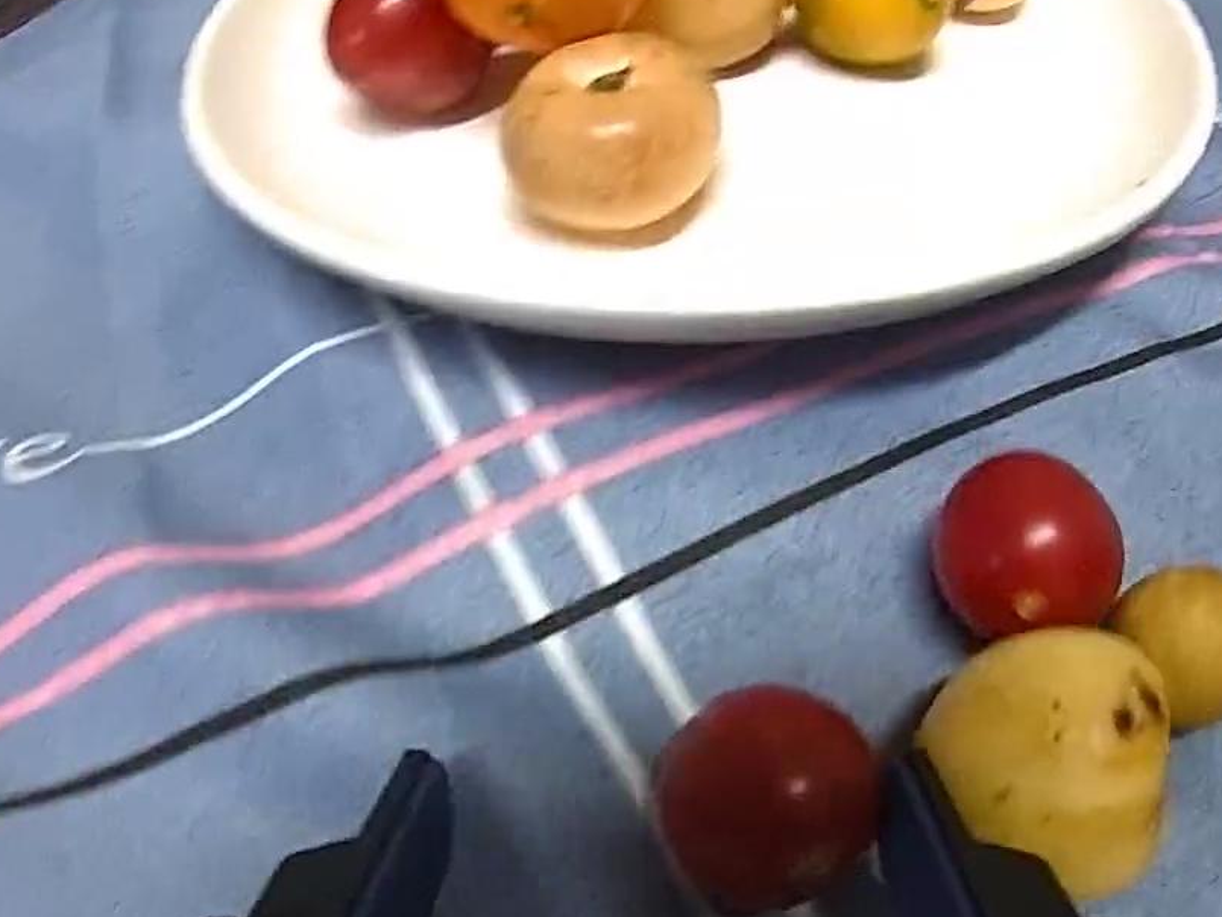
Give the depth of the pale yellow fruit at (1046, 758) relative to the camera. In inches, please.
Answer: 4.1
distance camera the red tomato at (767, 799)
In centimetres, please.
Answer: 10.9
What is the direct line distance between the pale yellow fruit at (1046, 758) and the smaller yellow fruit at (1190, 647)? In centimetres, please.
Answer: 4.0
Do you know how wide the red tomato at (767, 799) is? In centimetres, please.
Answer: 2.9
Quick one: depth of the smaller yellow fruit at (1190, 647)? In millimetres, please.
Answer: 123
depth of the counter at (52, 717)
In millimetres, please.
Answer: 138
